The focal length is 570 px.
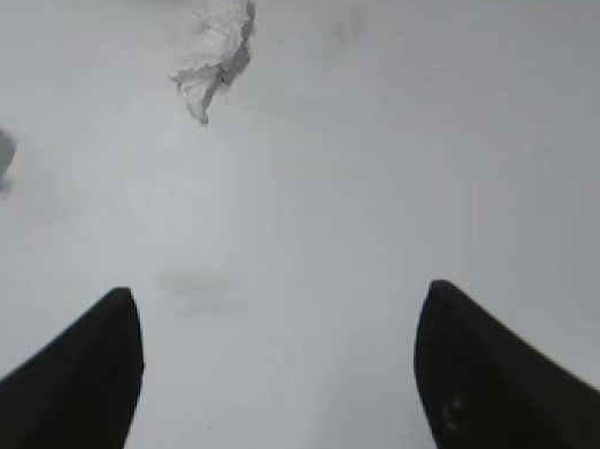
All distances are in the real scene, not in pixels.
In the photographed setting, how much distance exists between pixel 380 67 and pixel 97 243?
0.787 ft

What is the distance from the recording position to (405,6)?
42.6 centimetres

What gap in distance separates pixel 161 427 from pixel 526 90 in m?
0.35

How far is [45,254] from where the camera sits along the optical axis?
394mm

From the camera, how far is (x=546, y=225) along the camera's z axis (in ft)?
1.34

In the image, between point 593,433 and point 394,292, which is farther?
point 394,292

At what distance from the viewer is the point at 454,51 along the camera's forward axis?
0.42m

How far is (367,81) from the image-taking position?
1.372ft

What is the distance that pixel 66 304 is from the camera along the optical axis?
1.277ft

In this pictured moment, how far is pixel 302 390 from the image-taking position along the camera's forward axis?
38.7cm

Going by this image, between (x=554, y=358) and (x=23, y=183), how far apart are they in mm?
388

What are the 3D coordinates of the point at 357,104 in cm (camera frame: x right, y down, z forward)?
(4.2, -8.8, 41.6)

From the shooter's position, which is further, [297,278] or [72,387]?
[297,278]

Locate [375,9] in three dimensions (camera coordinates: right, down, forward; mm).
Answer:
(57, -161, 425)

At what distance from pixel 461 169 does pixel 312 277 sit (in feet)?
0.44

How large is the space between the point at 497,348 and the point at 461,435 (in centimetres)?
1.9

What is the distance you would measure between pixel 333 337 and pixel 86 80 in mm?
256

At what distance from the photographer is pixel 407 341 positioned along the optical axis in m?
0.39

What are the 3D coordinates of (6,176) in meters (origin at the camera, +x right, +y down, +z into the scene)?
(-0.208, -0.034, 0.400)

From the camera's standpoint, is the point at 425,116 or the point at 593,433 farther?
the point at 425,116

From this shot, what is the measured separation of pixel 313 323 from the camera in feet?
1.29
